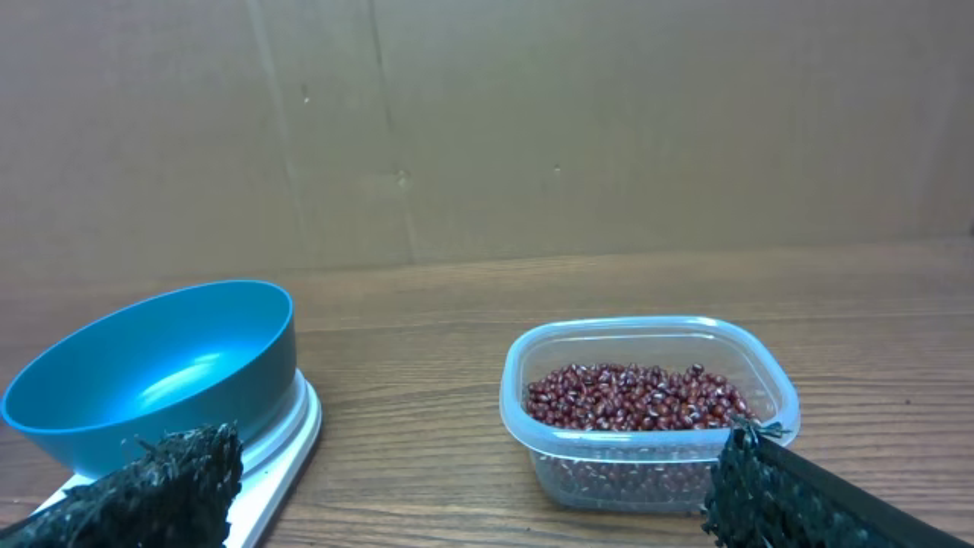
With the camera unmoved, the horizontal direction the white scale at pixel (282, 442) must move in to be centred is right.
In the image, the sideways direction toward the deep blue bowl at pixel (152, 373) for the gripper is left.
